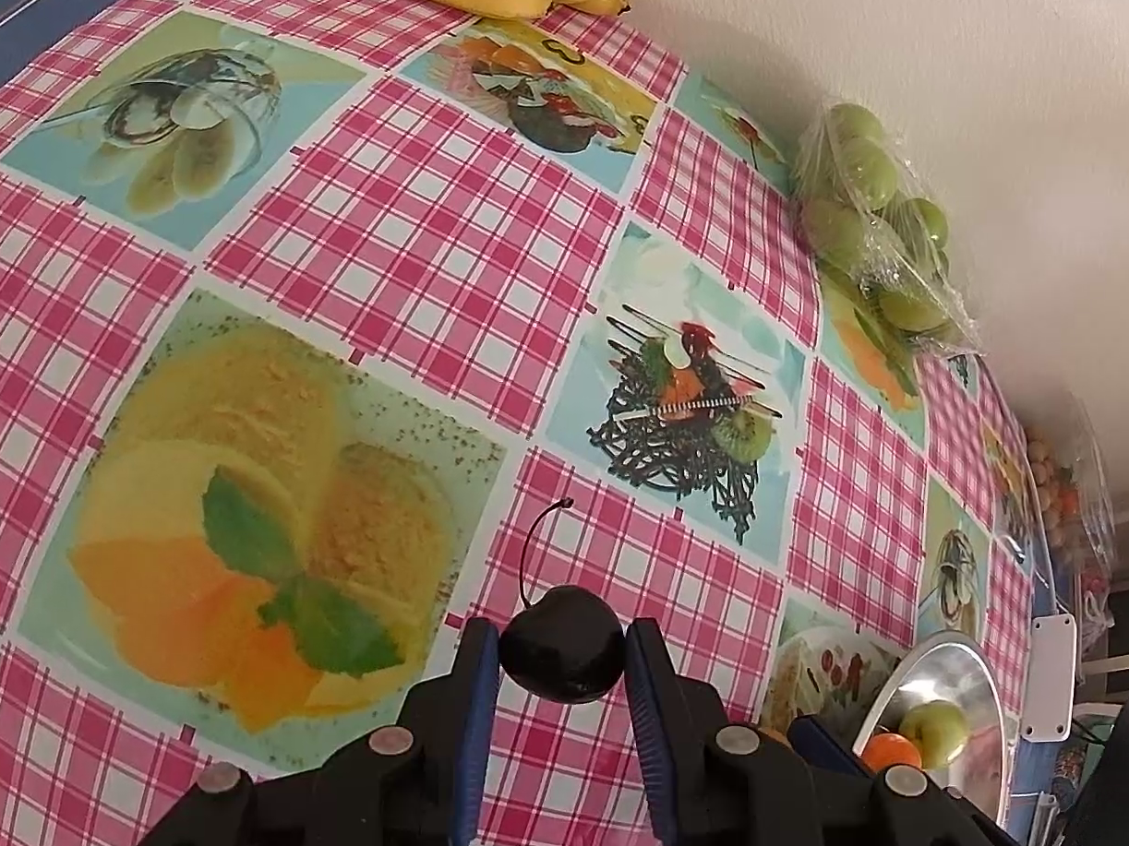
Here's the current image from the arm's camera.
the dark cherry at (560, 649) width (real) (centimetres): 2.6
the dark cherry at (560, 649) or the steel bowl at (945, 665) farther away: steel bowl
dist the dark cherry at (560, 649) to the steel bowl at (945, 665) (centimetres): 25.9
